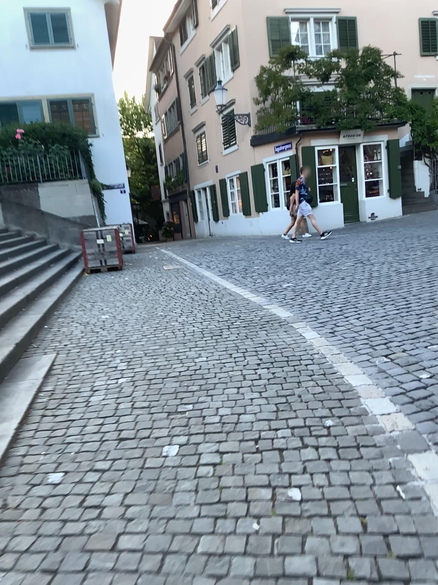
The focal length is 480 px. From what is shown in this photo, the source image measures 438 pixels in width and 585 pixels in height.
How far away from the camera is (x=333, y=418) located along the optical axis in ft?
9.15

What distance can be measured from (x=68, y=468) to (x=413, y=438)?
1779 mm

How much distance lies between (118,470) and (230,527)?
0.73 m

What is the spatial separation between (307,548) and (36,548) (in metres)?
1.06

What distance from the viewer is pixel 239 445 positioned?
257 centimetres

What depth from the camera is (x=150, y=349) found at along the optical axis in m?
4.43

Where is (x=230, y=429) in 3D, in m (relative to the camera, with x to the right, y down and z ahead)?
(0.07, 0.82, 2.76)

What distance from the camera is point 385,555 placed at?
1725 mm

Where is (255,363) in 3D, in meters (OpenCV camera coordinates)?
(0.30, 0.61, 3.84)

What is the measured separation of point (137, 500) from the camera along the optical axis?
2.16 m

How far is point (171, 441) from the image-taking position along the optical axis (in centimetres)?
268

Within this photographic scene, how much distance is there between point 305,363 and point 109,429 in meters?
1.61

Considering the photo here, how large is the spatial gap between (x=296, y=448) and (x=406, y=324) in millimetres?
2308

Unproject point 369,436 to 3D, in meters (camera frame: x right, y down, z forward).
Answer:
(0.80, 0.79, 2.55)

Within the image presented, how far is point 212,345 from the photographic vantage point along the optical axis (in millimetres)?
4418

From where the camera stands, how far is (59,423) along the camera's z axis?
302 centimetres

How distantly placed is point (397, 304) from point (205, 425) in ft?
9.65

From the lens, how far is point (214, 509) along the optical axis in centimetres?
205
